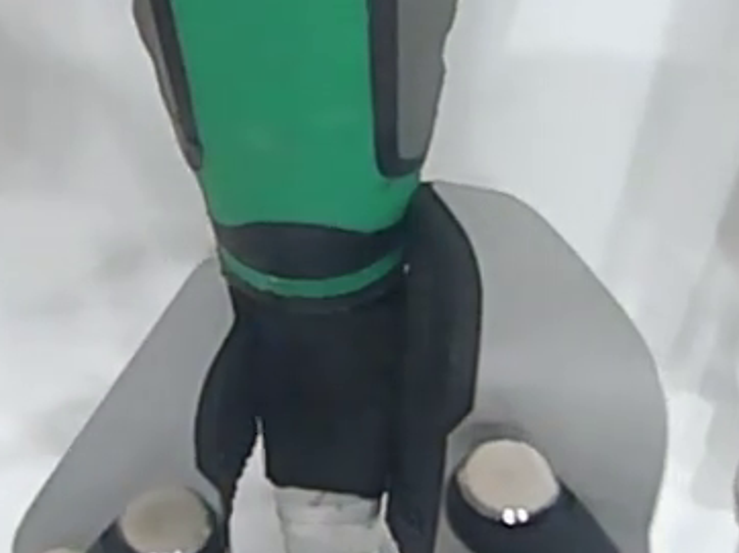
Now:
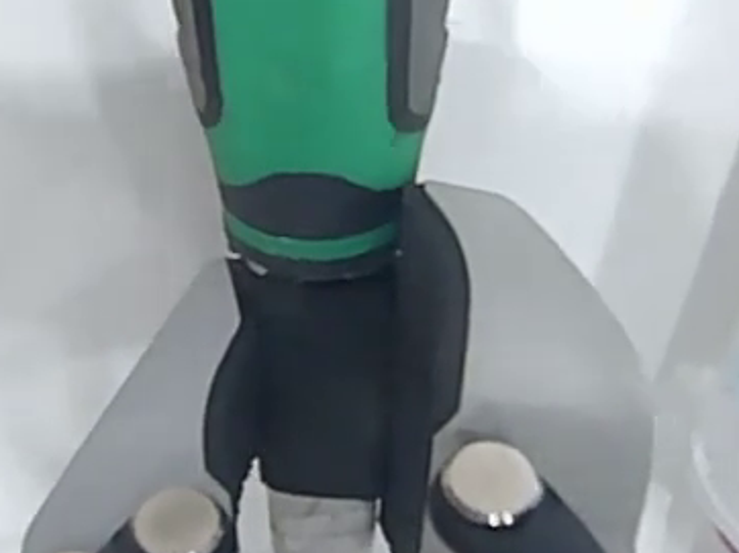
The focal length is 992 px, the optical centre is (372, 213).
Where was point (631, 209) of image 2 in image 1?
[664, 101]
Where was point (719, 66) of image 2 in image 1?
out of view
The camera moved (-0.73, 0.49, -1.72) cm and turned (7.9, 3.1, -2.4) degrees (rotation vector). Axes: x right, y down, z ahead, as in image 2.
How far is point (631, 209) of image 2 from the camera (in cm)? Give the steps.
Match in image 1: (664, 101)
Lens distortion: small
Corrected for the turn = (664, 101) rotated by (-7.9, -3.1, 2.4) degrees = (607, 250)
Parallax in y = 250 − 209 = 41 px
Pixels from centre = 250 − 213 = 37 px
Depth = (focal length × move down − pixels from centre × move ahead) ÷ parallax = (992 × 0.49 − 37 × (-1.72)) ÷ 41 = (486.08 − (-63.64)) ÷ 41 = 549.72 ÷ 41 = 13.4 cm
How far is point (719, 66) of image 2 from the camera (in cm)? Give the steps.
Match in image 1: out of view, so can't triangulate
Estimated depth ≈ 12.6 cm
